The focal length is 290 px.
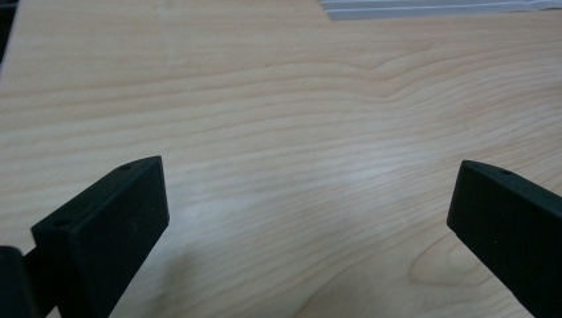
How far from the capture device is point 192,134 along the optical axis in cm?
13.8

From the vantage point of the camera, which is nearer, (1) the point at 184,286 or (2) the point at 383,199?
(1) the point at 184,286

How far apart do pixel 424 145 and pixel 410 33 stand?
110 millimetres

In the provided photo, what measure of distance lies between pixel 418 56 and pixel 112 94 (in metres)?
0.195

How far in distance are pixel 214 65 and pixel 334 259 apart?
0.123m

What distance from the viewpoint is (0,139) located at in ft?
0.400

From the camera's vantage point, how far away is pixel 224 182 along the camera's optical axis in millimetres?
127

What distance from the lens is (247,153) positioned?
13.7cm

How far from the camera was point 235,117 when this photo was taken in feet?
0.484

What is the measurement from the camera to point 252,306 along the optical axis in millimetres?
101

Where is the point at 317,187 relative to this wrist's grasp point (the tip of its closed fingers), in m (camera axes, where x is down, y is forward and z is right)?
(0.005, 0.018, 0.007)

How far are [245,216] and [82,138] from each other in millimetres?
82

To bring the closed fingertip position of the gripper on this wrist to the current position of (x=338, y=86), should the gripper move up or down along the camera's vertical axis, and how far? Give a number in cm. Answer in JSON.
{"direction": "up", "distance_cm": 5.1}

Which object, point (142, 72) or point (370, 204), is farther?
point (142, 72)

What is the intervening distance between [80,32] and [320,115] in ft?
0.479

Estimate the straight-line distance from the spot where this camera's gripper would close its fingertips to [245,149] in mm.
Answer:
38

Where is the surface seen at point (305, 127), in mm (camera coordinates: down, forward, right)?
(-16, 150, 13)

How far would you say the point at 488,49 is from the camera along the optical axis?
21.9 cm

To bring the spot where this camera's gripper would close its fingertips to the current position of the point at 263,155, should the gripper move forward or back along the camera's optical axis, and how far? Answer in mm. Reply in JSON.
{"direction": "forward", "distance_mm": 24}

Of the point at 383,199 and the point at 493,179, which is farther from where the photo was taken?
the point at 383,199

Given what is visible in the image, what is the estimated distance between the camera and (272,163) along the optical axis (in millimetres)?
135

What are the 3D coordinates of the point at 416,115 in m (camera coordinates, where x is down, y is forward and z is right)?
(-0.025, 0.167, 0.079)

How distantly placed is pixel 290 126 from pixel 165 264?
85mm

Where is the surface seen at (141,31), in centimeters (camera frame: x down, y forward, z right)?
(-7.8, 17.4, -8.5)

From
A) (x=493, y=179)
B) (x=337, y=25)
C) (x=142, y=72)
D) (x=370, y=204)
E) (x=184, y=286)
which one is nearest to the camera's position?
(x=493, y=179)

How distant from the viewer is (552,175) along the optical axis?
15.5cm

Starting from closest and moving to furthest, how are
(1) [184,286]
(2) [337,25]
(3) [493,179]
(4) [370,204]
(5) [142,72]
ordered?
(3) [493,179]
(1) [184,286]
(4) [370,204]
(5) [142,72]
(2) [337,25]
